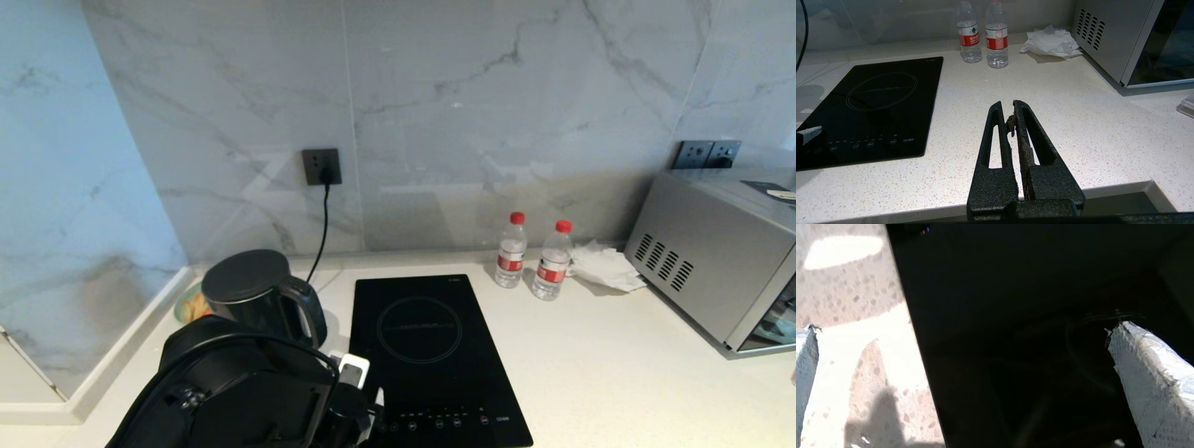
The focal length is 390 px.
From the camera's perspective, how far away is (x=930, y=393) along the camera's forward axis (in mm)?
137

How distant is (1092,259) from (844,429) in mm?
112

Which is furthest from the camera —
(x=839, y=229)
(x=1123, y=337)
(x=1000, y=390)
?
(x=839, y=229)

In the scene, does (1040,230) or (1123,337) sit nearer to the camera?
(1123,337)

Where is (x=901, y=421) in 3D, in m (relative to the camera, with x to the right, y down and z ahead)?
(-0.034, 0.031, 0.134)

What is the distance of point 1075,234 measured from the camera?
0.509ft

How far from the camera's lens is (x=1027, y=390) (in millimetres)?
134

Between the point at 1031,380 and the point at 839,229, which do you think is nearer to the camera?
the point at 1031,380

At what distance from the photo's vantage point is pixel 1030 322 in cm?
14.2

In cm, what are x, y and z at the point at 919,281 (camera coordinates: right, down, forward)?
(-3.1, -2.2, 15.4)

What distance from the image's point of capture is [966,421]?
0.431ft

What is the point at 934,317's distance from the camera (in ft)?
0.480

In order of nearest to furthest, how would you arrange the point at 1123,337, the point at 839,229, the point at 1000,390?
1. the point at 1123,337
2. the point at 1000,390
3. the point at 839,229

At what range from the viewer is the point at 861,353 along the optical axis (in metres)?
0.146

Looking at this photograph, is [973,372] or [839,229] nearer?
[973,372]

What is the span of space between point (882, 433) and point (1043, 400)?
58mm

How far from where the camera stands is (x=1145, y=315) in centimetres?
14.0

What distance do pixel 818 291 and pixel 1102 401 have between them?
0.127 m

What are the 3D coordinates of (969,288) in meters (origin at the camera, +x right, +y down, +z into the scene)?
(-0.010, -0.018, 0.150)

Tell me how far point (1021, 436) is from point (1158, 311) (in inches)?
2.48

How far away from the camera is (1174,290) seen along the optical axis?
142 millimetres

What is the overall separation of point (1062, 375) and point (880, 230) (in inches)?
4.02
